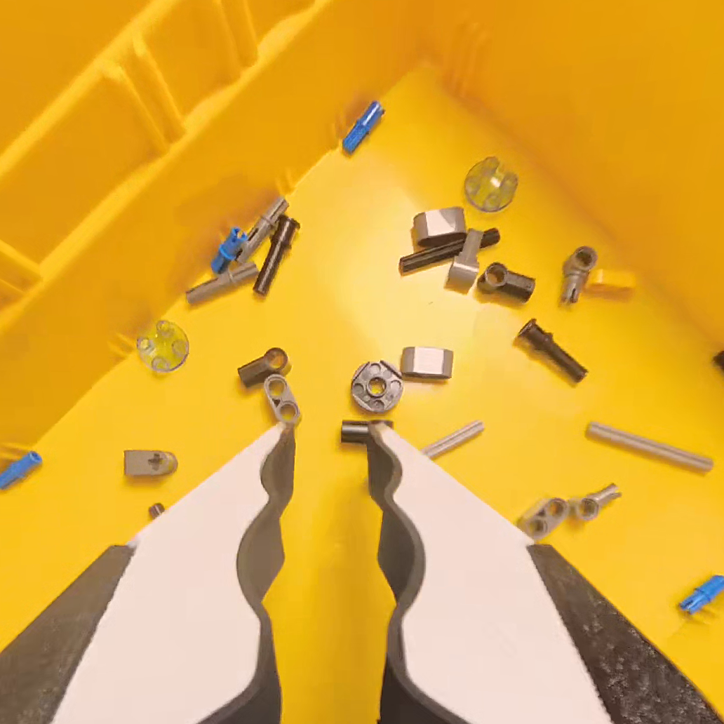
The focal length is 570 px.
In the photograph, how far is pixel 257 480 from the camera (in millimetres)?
108

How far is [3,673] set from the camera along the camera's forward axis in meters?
0.063

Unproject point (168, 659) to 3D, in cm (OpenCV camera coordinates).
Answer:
(-2.6, 3.9, 6.6)

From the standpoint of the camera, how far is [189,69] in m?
0.132

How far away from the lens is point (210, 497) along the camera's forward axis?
102mm

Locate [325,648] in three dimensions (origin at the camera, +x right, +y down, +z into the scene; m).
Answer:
(-0.012, 0.091, 0.162)

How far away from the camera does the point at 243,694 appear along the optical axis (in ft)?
0.202

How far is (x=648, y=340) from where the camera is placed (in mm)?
185

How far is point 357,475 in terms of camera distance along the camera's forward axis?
173 millimetres

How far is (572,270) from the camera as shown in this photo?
18.2cm

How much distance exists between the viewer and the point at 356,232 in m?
0.188
